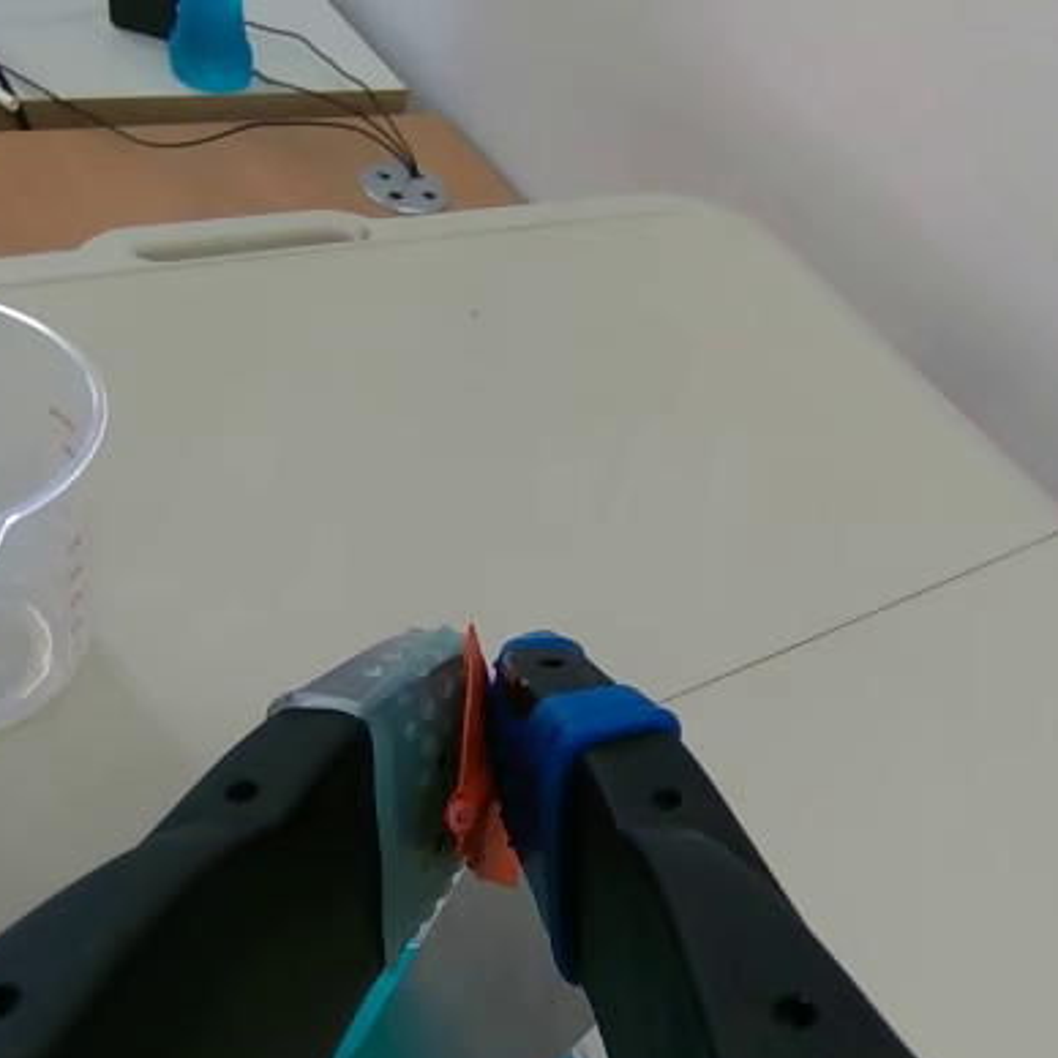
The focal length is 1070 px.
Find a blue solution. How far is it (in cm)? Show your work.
Pixel: (205, 47)
Opposite edges: (170, 46), (249, 46)
Apparent size = 249 - 170 = 79 px
Actual size ≈ 6.4 cm
Distance from the camera = focal length * actual size / apparent size = 1070 * 6.4 / 79 = 86.7 cm
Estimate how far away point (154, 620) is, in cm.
31.9
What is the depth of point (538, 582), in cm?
36.8
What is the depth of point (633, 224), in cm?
52.7
